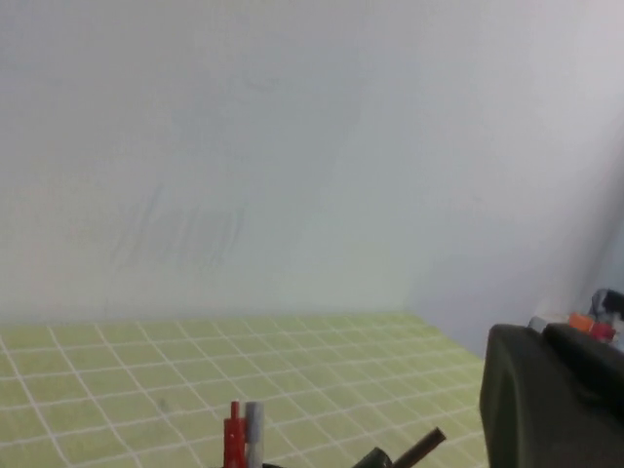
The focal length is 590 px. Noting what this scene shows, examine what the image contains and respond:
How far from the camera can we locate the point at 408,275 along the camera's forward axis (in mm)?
943

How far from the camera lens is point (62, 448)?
0.436 m

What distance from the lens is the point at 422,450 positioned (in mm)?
278

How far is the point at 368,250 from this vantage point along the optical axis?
0.857 meters

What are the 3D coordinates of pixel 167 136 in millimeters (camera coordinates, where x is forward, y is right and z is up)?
(590, -138, 106)

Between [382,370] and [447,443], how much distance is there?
0.452 feet

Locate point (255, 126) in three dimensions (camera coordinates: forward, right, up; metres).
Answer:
(0.649, -0.055, 0.127)

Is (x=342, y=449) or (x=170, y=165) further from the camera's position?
(x=170, y=165)

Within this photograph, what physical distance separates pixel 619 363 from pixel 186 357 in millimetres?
554

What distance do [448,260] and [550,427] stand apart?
3.119 ft

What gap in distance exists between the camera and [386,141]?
2.574ft

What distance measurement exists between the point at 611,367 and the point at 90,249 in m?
0.564

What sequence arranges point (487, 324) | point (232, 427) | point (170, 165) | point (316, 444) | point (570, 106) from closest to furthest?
point (232, 427) → point (316, 444) → point (170, 165) → point (570, 106) → point (487, 324)

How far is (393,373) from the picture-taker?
0.735 meters

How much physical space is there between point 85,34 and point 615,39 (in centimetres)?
90.5

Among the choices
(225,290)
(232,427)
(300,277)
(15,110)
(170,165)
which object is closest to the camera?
(232,427)

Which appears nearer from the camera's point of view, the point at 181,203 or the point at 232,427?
the point at 232,427

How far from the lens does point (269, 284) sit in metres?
0.762

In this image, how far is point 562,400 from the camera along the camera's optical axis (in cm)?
8.2

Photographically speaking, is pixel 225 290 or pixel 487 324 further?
pixel 487 324

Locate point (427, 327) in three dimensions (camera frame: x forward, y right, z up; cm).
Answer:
(94.2, 19.4, -13.6)

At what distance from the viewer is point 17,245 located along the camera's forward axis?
1.791ft

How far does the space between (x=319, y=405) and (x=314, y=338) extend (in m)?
0.157
